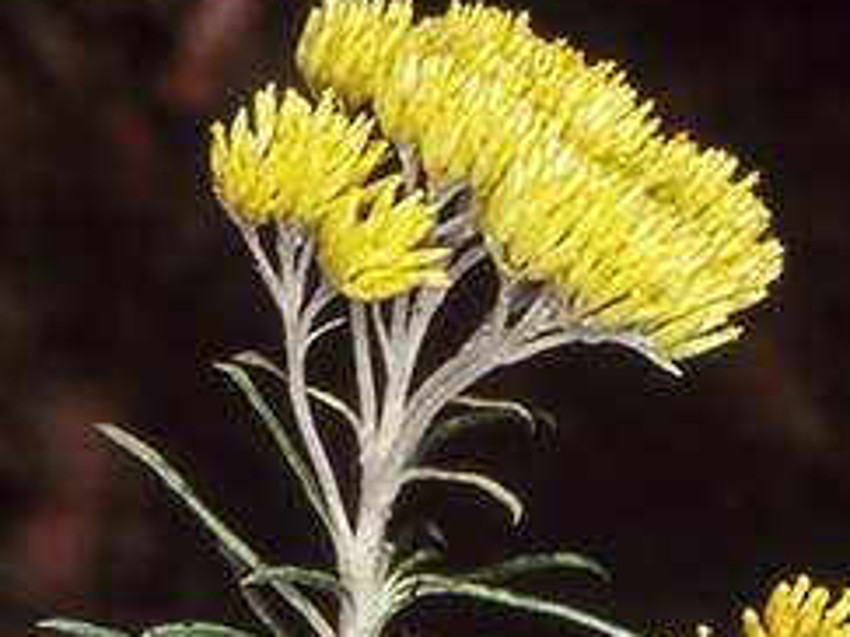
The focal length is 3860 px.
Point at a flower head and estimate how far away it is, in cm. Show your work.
Pixel: (557, 166)
Edges: (323, 1), (753, 302)
Apparent span = sqrt((753 - 323)^2 + (302 - 1)^2) = 525 px
Real span ≈ 4.7 cm
Distance = focal length * real span / apparent span = 3860 * 4.7 / 525 = 34.6 cm
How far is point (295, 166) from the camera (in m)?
0.339
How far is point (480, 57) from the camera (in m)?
0.347
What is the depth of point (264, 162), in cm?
34.0
